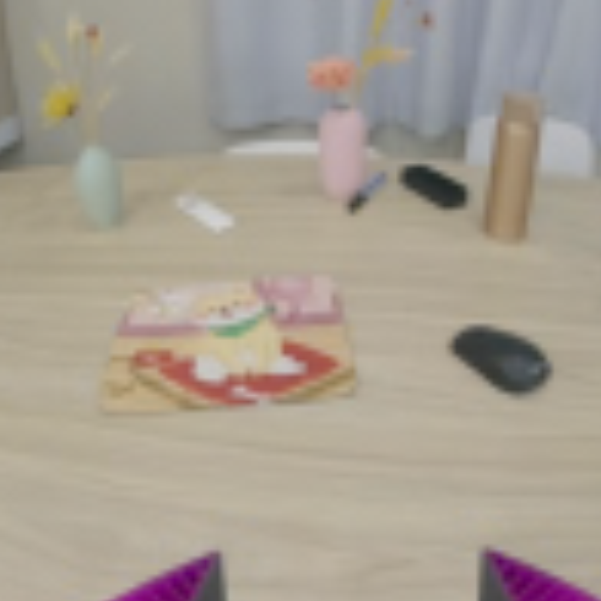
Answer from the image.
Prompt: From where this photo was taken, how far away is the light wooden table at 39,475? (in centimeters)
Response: 43.0 cm

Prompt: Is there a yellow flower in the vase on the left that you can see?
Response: Yes, there is.

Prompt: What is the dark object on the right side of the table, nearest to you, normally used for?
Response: It is a computer mouse, used to move the pointer and click on things on a screen.

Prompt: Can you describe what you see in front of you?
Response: I see a light wooden table with a cartoon-printed mat, a dark computer mouse, two vases holding flowers, a brown cylinder and a few small items on it. Behind the table are pale curtains and what look like white chairs. Parts of my gripper, with purple ridged surfaces, show at the bottom of the view.

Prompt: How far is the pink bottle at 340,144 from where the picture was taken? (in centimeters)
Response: 78.7 cm

